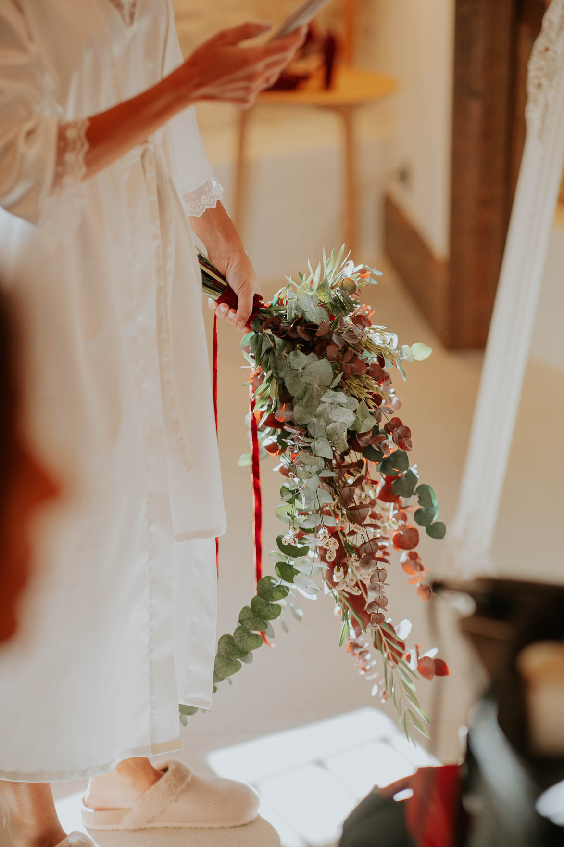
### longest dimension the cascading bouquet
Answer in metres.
0.67

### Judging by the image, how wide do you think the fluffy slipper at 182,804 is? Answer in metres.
0.10

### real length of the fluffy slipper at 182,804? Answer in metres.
0.26

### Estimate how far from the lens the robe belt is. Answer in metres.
1.62

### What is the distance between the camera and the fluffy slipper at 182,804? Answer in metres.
1.91

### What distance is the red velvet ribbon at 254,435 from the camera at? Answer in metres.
1.89

